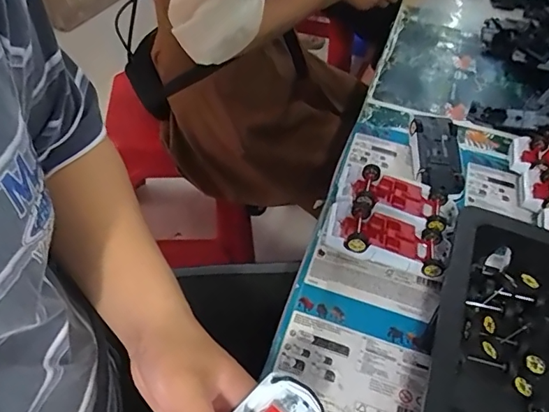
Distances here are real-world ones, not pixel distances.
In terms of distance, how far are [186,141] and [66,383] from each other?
0.64 m

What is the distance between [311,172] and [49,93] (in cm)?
56.8

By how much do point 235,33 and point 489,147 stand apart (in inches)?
15.02

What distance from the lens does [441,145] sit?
55.3 centimetres

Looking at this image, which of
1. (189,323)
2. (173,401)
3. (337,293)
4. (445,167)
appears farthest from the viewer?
(445,167)

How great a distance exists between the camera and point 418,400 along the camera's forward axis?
1.270 feet

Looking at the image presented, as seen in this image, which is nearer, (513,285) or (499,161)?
(513,285)

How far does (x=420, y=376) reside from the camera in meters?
0.40

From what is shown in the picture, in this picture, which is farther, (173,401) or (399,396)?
(399,396)

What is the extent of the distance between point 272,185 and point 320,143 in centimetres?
12.5

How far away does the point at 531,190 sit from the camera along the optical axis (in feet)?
1.79

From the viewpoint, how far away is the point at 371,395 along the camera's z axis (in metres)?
0.39

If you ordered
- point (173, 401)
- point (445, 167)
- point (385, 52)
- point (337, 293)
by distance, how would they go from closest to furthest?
point (173, 401) → point (337, 293) → point (445, 167) → point (385, 52)

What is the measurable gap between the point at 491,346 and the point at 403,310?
0.08m

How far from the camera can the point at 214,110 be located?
2.674 feet

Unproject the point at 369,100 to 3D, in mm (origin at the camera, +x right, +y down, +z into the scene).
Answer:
(135, -149, 666)

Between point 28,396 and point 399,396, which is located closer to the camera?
point 28,396

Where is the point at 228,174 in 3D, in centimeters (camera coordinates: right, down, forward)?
(-9.2, -6.2, 93.2)

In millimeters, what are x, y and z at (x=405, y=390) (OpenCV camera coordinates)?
(110, 154, 393)

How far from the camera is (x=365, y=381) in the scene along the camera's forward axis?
0.40 meters

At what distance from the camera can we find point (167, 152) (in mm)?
940

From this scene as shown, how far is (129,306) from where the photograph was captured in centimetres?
35.3

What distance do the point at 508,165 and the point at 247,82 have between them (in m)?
0.45
